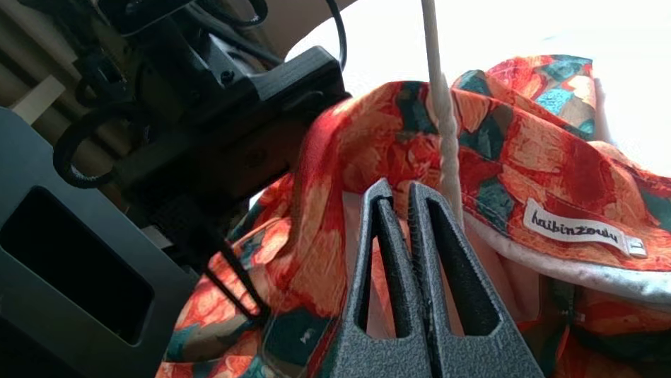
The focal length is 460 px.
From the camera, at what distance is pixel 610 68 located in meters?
0.342

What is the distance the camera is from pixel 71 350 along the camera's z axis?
33.2cm

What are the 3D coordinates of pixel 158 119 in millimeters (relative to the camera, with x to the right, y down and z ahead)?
(-82, -32, 222)

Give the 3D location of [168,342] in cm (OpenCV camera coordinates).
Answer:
(-15.0, 13.9, 41.6)

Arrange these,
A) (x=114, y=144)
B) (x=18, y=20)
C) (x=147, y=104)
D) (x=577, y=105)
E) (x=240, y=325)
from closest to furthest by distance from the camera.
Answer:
(x=147, y=104) < (x=577, y=105) < (x=240, y=325) < (x=18, y=20) < (x=114, y=144)

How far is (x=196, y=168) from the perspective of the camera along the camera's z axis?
0.202 meters

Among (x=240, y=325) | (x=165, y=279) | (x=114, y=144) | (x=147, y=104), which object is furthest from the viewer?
(x=114, y=144)

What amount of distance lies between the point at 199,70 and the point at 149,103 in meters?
0.039

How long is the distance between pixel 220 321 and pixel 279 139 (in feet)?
0.724

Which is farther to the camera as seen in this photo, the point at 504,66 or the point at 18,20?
the point at 18,20

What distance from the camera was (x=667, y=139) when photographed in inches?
10.46

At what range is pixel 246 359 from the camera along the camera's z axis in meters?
0.339

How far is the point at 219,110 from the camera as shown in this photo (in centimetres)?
19.7

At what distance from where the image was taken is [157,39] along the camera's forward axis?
0.199 m

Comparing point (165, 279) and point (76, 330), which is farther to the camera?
point (165, 279)

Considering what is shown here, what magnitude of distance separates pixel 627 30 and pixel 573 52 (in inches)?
1.72

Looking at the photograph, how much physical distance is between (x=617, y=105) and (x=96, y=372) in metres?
0.423

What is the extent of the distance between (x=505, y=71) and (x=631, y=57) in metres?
0.094

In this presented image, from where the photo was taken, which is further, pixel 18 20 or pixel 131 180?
pixel 18 20

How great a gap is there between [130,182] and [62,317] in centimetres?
20.3

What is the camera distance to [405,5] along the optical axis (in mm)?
629

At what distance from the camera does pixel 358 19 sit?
675 millimetres

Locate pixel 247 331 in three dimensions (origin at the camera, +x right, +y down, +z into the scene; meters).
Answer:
(-0.067, 0.110, 0.352)
